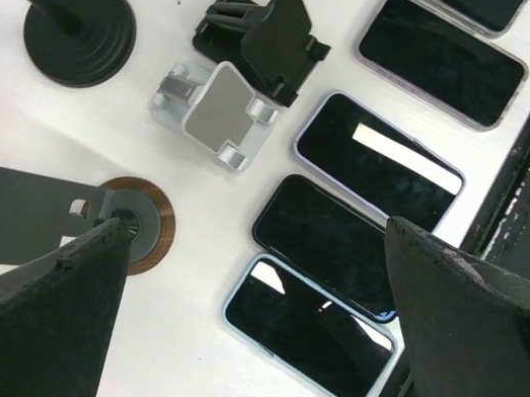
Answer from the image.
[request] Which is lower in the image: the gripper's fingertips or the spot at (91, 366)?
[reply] In the image, the spot at (91, 366) appears lower than the gripper's fingertips.
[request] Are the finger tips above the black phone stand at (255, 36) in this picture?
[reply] No.
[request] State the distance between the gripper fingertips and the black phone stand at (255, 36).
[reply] The distance separating the black phone stand at (255, 36) from the fingertips is 8.5 inches.
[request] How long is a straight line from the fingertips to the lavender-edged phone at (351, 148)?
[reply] The straight-line distance between the gripper tips and the lavender-edged phone at (351, 148) is 10.6 inches.
